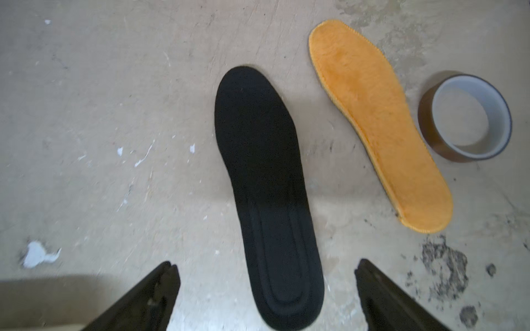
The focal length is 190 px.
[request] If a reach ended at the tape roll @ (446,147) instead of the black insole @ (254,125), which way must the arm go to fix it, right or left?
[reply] Left
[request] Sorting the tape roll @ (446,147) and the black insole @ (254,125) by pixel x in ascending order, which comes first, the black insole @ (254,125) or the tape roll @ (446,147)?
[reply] The black insole
